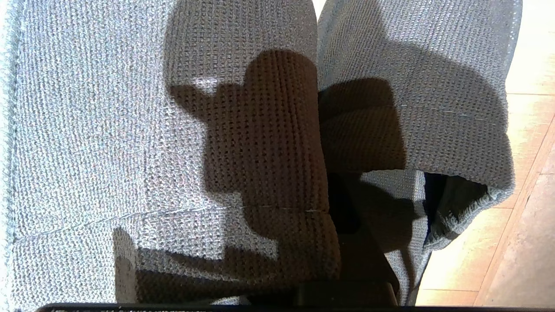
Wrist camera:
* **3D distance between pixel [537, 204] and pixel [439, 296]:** 0.250 m.
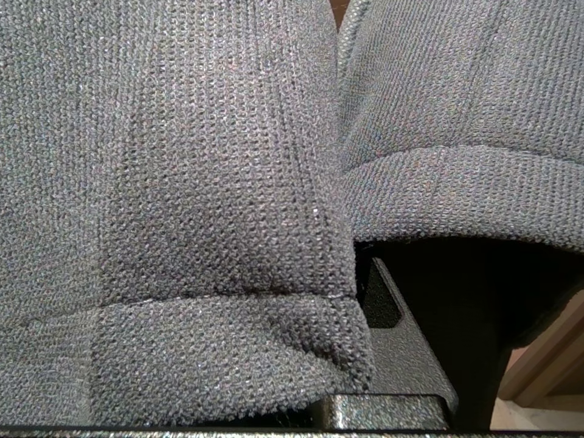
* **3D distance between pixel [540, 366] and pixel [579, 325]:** 0.123 m.
